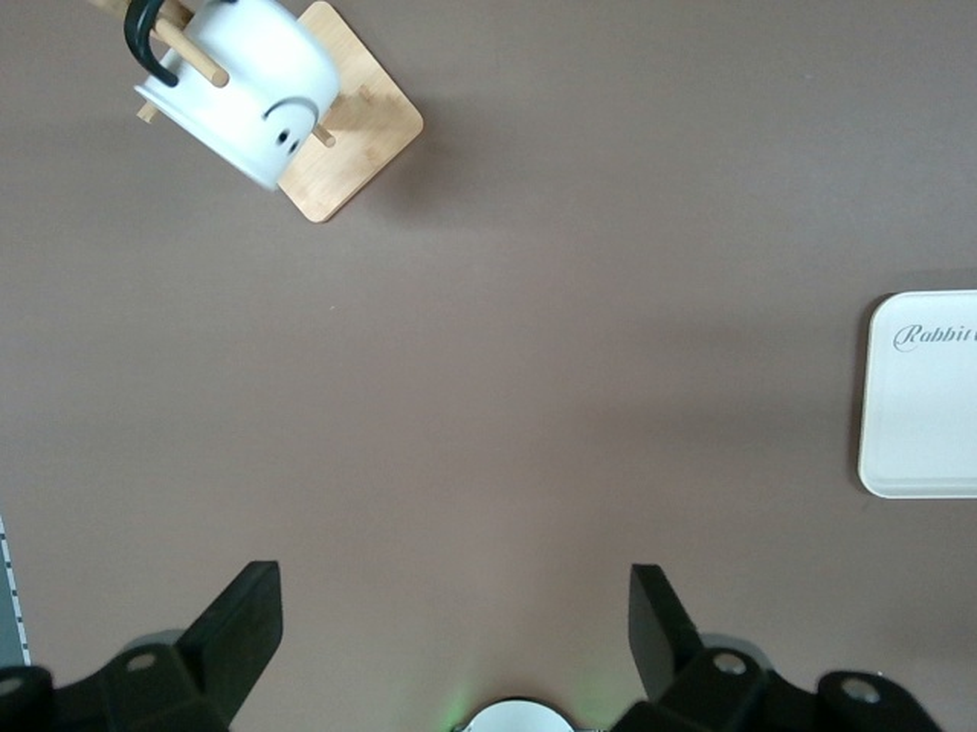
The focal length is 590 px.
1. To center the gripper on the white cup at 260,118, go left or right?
I'd say left.
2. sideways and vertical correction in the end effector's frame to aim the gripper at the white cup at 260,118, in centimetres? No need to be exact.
It's 13 centimetres left and 20 centimetres up.
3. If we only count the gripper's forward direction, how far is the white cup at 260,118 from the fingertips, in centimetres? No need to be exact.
20 centimetres ahead.
